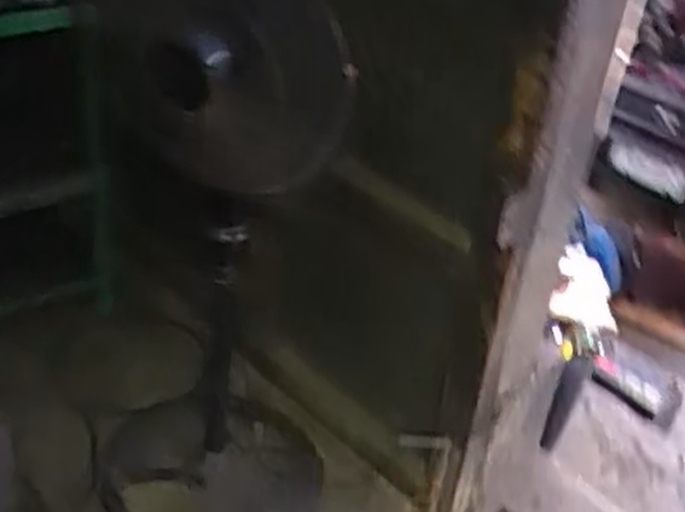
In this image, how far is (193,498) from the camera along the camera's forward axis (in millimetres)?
1821

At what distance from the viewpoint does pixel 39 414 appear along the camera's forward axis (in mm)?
1895

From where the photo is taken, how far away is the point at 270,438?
1.991 metres

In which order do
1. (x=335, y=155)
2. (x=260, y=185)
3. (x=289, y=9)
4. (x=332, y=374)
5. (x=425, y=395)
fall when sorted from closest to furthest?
(x=289, y=9) < (x=260, y=185) < (x=335, y=155) < (x=425, y=395) < (x=332, y=374)

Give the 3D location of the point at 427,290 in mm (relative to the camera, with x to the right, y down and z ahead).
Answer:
(145, 59, 1590)

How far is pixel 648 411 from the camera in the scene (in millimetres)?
2664

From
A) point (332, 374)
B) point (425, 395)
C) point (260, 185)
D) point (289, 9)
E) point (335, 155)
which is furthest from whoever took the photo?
point (332, 374)

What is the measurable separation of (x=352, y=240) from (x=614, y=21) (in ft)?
1.978

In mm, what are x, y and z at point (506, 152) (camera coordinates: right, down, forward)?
(238, -150, 1334)

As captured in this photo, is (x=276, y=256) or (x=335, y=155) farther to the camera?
(x=276, y=256)

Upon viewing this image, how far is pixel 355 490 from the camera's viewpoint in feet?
6.351

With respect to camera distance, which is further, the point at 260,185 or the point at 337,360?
the point at 337,360

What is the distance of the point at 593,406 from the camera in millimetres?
2406

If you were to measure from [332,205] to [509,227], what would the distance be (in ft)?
1.239

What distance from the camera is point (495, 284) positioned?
1.465 metres

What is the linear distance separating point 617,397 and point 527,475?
736 mm

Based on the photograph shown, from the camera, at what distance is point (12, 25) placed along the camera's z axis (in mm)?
1786

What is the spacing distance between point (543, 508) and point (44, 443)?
3.442ft

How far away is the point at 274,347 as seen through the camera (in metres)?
2.046

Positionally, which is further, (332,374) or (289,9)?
(332,374)

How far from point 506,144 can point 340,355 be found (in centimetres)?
69.4

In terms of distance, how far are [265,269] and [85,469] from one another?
0.543 meters

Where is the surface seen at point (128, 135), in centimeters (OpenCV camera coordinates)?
(-34.7, -19.5, 149.4)
